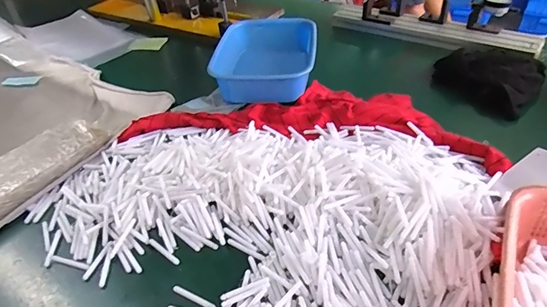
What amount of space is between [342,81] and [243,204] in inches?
26.69

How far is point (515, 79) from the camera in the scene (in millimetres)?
709

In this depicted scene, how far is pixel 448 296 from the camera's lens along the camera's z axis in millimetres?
427

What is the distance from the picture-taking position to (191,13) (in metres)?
1.084

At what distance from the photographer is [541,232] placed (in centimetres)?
46.6

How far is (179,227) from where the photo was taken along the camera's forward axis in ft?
1.748

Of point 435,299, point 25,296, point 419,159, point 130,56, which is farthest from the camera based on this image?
point 130,56

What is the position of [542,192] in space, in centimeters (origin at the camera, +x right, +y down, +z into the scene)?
(30.2, 4.4, 44.3)

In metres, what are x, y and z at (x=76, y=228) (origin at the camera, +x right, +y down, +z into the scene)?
(-0.270, 0.102, 0.540)

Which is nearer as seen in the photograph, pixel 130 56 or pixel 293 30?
pixel 293 30

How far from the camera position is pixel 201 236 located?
1.720 ft

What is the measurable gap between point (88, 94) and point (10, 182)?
1.040 ft

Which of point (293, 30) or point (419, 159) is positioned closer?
point (419, 159)

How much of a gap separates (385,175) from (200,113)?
346 millimetres

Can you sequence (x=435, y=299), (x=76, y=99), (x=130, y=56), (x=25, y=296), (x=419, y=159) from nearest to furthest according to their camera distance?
1. (x=435, y=299)
2. (x=25, y=296)
3. (x=419, y=159)
4. (x=76, y=99)
5. (x=130, y=56)

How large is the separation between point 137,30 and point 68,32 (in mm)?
208

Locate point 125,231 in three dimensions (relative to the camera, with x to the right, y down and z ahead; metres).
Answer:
(-0.196, 0.104, 0.523)

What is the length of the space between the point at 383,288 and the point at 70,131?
1.835ft

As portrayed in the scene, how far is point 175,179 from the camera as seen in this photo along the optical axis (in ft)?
1.906

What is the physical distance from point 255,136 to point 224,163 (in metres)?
0.083

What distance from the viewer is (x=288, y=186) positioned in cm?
55.2

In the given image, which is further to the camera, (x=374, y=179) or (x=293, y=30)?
(x=293, y=30)

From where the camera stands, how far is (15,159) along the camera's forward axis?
0.607 m
